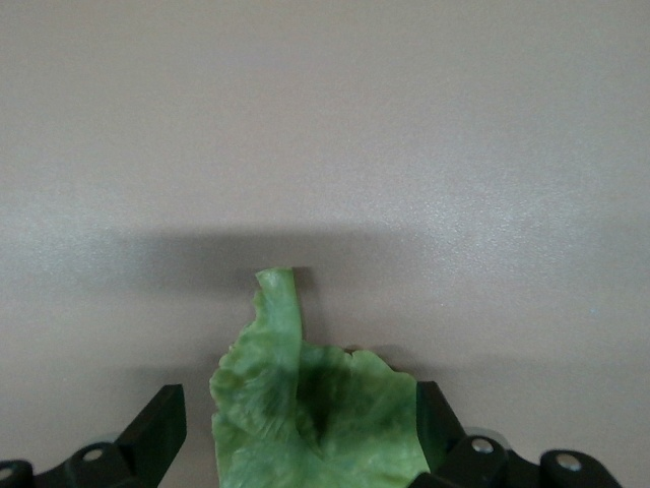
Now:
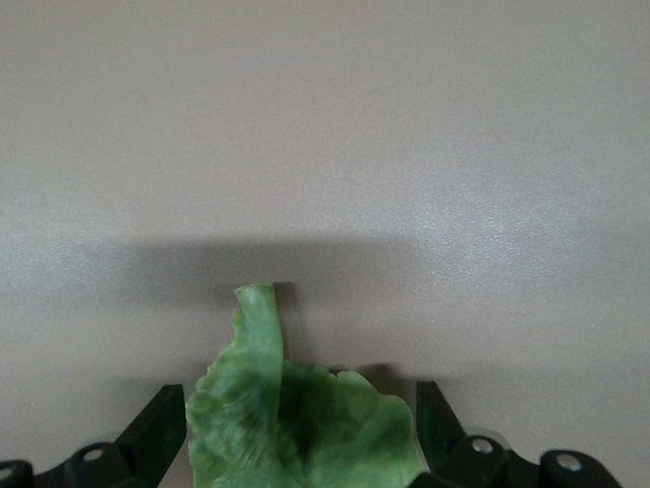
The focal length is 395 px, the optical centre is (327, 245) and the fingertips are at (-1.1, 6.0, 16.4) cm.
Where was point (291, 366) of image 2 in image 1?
[308, 346]
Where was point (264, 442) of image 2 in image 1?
[284, 415]
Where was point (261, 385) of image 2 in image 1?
[281, 363]
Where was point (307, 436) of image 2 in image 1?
[323, 411]
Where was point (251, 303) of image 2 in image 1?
[271, 286]
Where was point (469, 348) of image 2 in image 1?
[476, 330]
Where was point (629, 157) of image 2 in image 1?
[631, 150]
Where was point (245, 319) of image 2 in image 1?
[266, 301]
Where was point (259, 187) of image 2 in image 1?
[278, 176]
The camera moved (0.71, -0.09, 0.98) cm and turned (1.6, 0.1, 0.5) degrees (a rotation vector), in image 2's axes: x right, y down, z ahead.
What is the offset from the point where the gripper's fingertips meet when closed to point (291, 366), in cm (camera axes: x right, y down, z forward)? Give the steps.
In image 1: (308, 346)
Lens distortion: small
Without the rotation = (308, 346) rotated by (-1.6, -0.1, -0.5) degrees = (308, 358)
Shift in x = 308 - 291 = 17 px
Pixels from centre = 308 - 327 = -19 px
Depth = (focal length * move right - pixels from centre * move ahead) / shift = (395 * 0.71 - (-19) * 0.98) / 17 = (280.45 - (-18.62)) / 17 = 299.07 / 17 = 17.6 cm
Right of the camera = (x - centre x) * depth / focal length = (291 - 327) * 17.6 / 395 = -1.6 cm
Down from the camera = (y - centre y) * depth / focal length = (366 - 245) * 17.6 / 395 = 5.4 cm
Offset = (right, down, depth) - fingertips = (-1.6, 5.4, 17.6) - (-1.1, 6.0, 16.4) = (-0.5, -0.6, 1.2) cm
Between the fingers? maybe
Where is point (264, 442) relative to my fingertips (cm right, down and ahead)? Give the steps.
In image 1: (284, 415)
Lens distortion: small
Without the rotation = (284, 415) rotated by (-1.6, -0.1, -0.5) degrees = (284, 429)
Shift in x = 284 - 264 = 20 px
Pixels from centre = 284 - 327 = -43 px
Depth = (focal length * move right - pixels from centre * move ahead) / shift = (395 * 0.71 - (-43) * 0.98) / 20 = (280.45 - (-42.14)) / 20 = 322.59 / 20 = 16.1 cm
Right of the camera = (x - centre x) * depth / focal length = (264 - 327) * 16.1 / 395 = -2.6 cm
Down from the camera = (y - centre y) * depth / focal length = (442 - 245) * 16.1 / 395 = 8.0 cm
Offset = (right, down, depth) - fingertips = (-2.6, 8.0, 16.1) - (-1.1, 6.0, 16.4) = (-1.5, 2.0, -0.3) cm
Between the fingers? no
